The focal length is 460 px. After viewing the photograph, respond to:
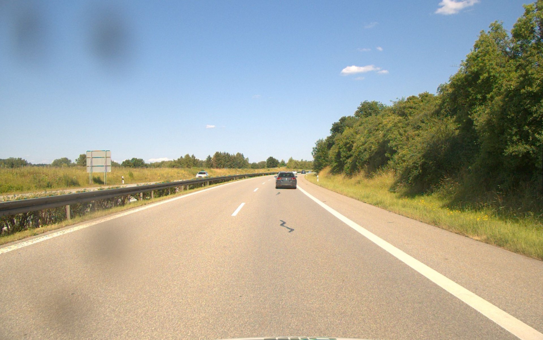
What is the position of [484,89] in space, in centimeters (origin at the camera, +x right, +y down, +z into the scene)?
(914, -325, 1997)

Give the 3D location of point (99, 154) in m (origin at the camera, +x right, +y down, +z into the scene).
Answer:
(-21.47, -1.43, 55.71)

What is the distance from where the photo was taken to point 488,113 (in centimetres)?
1686

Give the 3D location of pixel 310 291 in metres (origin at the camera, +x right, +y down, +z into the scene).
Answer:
(0.44, 1.51, 5.86)

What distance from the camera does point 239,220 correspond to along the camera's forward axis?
1412 centimetres

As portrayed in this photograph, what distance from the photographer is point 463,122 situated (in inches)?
895

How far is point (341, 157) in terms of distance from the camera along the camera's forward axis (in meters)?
63.8

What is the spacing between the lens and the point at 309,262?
7.73 meters

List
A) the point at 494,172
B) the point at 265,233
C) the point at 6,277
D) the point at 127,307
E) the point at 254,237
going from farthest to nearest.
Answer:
the point at 494,172 → the point at 265,233 → the point at 254,237 → the point at 6,277 → the point at 127,307

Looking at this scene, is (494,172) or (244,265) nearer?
(244,265)

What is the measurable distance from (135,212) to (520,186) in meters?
14.3

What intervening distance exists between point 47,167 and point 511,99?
165 ft

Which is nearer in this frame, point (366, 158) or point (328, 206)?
point (328, 206)

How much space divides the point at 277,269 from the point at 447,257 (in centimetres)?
327

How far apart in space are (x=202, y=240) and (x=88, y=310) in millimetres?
5044

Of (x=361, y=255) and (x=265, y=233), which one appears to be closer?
(x=361, y=255)

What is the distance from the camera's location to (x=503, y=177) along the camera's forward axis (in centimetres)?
1817

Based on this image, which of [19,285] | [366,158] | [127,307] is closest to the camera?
[127,307]

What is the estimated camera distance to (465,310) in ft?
17.0

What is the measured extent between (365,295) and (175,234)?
6.29m

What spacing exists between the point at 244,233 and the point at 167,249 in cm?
257

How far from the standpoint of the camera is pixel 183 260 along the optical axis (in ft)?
25.4

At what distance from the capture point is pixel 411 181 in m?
30.5
